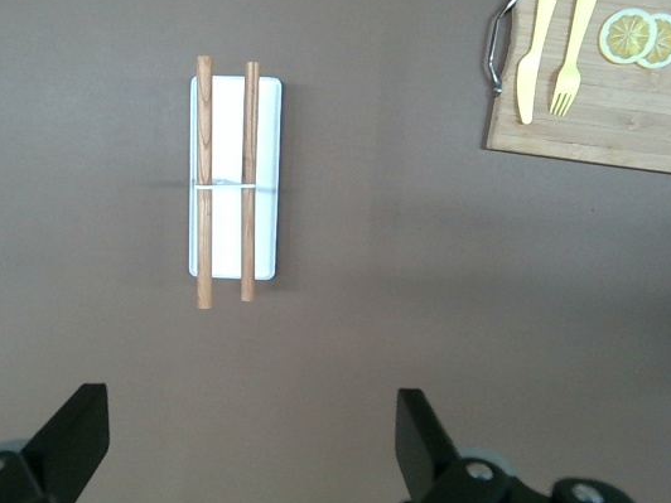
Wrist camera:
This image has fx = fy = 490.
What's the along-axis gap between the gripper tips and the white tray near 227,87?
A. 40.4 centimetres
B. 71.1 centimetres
A
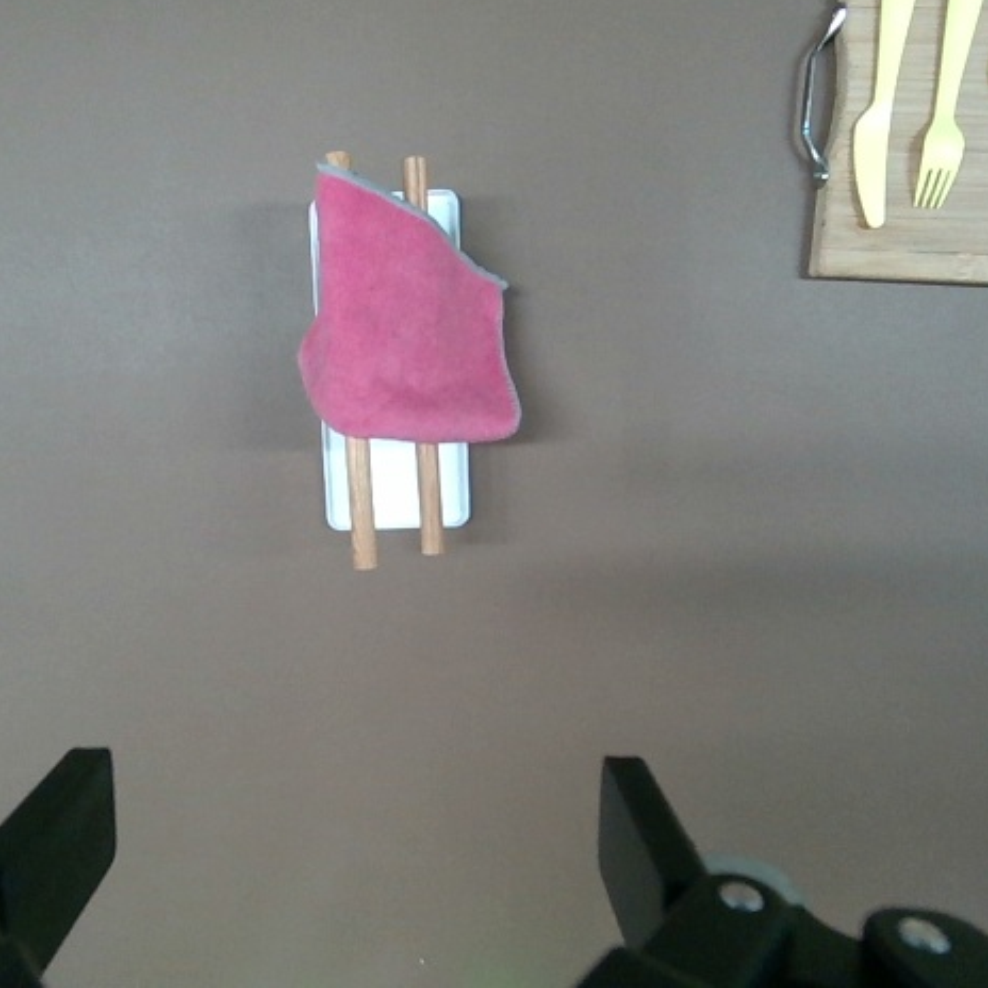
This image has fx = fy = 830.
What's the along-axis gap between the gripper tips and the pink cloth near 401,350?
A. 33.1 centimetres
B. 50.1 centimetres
A
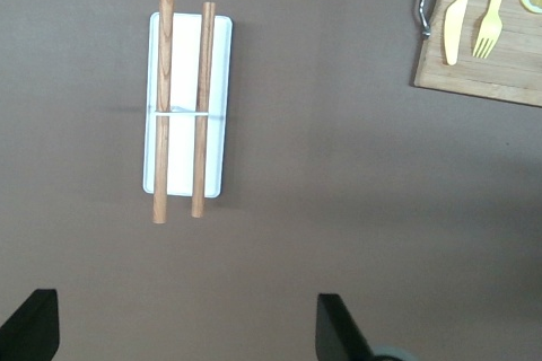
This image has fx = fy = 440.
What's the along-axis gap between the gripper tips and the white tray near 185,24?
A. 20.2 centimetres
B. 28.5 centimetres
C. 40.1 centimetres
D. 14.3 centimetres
C
